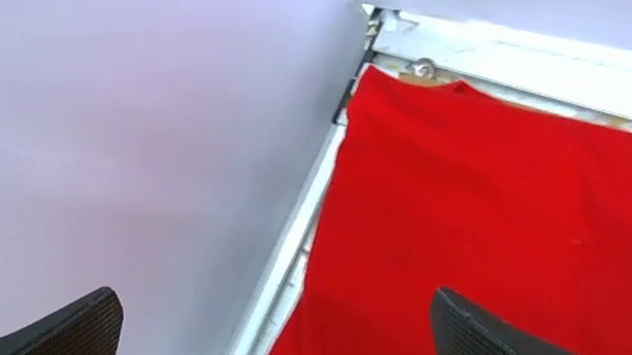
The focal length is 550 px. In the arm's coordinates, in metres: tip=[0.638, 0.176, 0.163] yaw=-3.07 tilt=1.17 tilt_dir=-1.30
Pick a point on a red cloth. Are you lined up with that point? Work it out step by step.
Red cloth: pixel (589, 232)
Spot straight below the gripper: (395, 330)
Offset right in the image ≈ 0.089 m
Offset up in the image ≈ 0.040 m
Image right, in the arm's axes = (cos(yaw), sin(yaw)) = (cos(-3.07), sin(-3.07)) = (-0.997, -0.072)
Image up, in the arm's axes = (-sin(yaw), cos(yaw)) = (0.072, -0.997)
Move = offset right · image right + offset up · image up = 0.089 · (-0.997, -0.072) + 0.040 · (0.072, -0.997) = (-0.086, -0.046) m
Target = tip + move = (0.638, 0.176) + (-0.086, -0.046) = (0.552, 0.130) m
Length of the move = √((-0.086)² + (-0.046)²) = 0.098 m
Lined up (within 0.02 m)? 0.098 ≥ 0.02, so no
